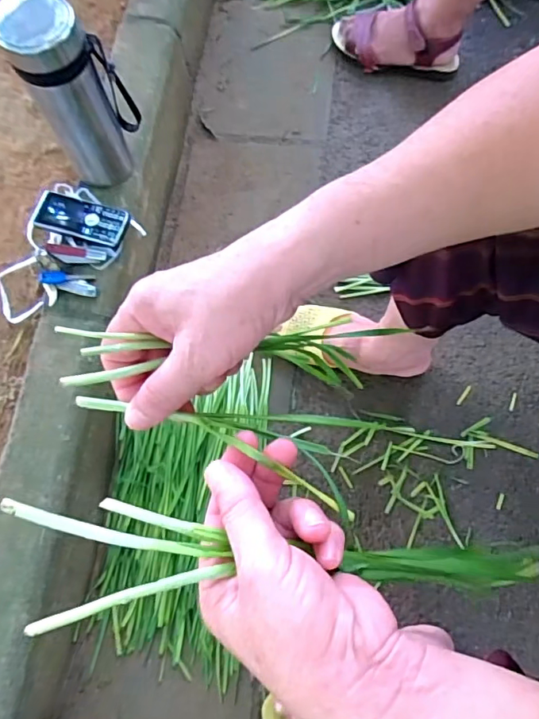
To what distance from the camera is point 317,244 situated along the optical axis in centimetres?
25.8

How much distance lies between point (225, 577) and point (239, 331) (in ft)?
0.396

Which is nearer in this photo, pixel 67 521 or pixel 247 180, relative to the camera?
pixel 67 521

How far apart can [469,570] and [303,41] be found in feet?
3.286

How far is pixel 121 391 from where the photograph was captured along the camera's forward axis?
1.004ft

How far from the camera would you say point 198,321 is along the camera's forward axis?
26.2 cm

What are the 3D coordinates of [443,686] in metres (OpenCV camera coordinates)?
(0.073, 0.137, 0.204)

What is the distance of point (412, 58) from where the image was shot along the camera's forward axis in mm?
891

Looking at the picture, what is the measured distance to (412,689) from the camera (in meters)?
0.201

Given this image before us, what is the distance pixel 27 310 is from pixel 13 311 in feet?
0.079

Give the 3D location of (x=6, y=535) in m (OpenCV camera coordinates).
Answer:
(-0.313, 0.212, 0.627)

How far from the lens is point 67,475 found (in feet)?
2.131

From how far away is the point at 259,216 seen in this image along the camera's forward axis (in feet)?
2.921

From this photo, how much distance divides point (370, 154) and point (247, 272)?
745 mm

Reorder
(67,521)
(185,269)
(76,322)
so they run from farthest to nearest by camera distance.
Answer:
1. (76,322)
2. (185,269)
3. (67,521)

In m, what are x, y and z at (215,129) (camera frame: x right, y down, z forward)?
(-0.096, -0.416, 0.933)

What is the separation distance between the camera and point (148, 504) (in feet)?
2.340

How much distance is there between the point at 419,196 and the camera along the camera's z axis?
258 millimetres

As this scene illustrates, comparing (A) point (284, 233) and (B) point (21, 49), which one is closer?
(A) point (284, 233)

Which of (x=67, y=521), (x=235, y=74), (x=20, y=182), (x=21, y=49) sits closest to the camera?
(x=67, y=521)

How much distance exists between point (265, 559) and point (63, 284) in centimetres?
58.2

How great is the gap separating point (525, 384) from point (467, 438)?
12.6 cm

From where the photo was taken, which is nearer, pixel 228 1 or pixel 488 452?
pixel 488 452
